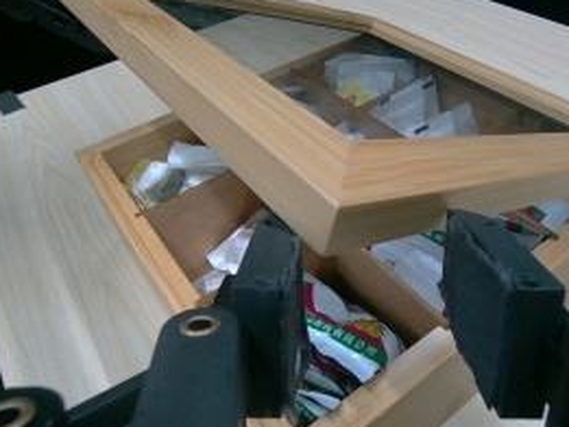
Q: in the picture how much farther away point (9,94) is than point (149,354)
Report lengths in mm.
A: 247 millimetres
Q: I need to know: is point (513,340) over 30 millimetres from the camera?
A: yes
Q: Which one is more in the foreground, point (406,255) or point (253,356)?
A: point (253,356)
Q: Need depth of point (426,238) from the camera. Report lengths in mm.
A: 207 millimetres
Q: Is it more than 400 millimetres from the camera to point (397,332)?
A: no
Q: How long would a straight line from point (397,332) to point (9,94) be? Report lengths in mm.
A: 488 millimetres
